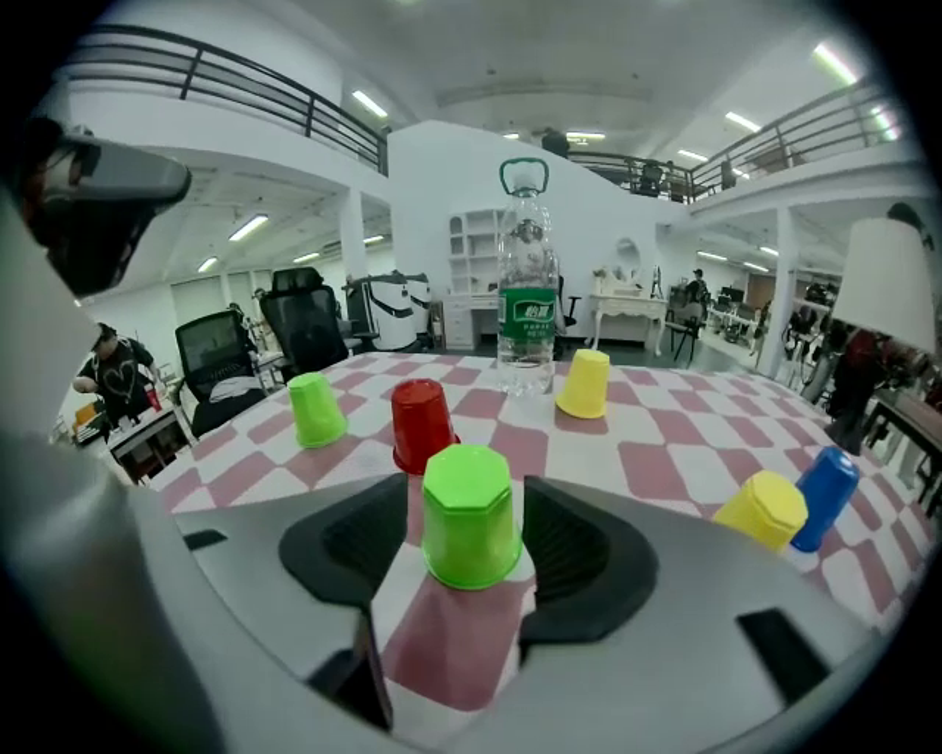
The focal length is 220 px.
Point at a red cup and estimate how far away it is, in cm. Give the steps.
Position in the image: (423, 423)
Edges: (393, 428), (451, 426)
Apparent size = √((451 − 393)² + (428 − 426)²) = 58 px
Real size ≈ 5.3 cm
Distance = focal length × real size ÷ apparent size = 220 × 5.3 ÷ 58 = 20.1 cm
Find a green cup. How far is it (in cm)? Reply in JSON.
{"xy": [473, 516], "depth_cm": 8.7}
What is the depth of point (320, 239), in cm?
456.2
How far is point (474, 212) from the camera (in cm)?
267.3
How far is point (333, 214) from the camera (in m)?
3.27
